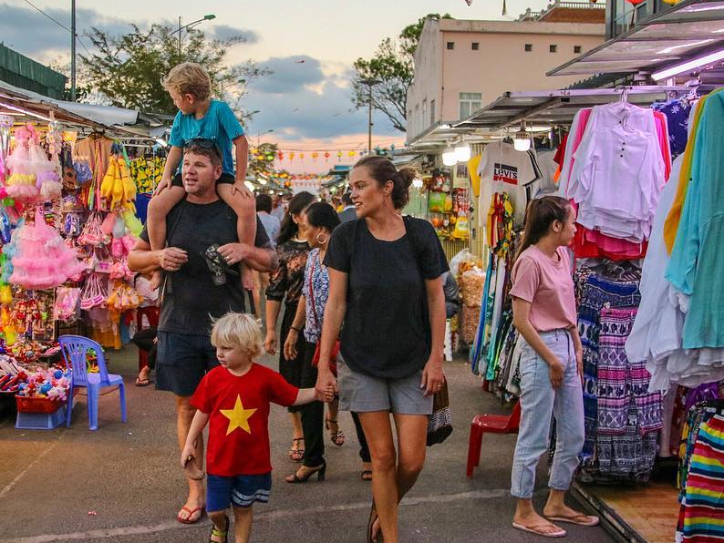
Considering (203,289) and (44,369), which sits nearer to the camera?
(203,289)

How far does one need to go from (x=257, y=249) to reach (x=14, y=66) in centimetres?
1654

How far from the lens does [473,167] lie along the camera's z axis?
825 centimetres

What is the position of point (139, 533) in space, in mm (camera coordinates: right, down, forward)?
(-1244, 1469, 4469)

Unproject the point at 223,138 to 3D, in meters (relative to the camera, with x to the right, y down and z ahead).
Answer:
(-0.83, -0.80, 4.83)

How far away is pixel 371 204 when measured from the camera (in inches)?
151

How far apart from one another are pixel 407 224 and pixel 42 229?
4.58 metres

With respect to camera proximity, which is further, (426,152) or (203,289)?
(426,152)

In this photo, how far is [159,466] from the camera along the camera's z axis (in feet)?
18.7

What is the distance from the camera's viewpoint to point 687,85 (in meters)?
5.09

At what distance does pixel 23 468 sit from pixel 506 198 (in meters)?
4.62

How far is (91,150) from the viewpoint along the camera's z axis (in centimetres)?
849

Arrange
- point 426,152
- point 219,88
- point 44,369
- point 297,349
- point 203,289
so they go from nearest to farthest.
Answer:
point 203,289, point 297,349, point 44,369, point 426,152, point 219,88

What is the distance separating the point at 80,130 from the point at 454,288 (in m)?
6.67

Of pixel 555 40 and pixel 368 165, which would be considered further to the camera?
pixel 555 40

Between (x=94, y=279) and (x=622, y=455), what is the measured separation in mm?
6053

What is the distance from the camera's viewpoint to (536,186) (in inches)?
283

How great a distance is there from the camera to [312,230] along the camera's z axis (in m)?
5.34

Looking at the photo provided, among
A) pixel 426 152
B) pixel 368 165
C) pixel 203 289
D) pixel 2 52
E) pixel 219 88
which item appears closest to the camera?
pixel 368 165

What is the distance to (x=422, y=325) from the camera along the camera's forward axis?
3883 millimetres

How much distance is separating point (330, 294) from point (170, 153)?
62.8 inches

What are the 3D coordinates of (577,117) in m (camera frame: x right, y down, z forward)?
(1.43, -1.03, 5.46)

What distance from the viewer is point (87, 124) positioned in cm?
969
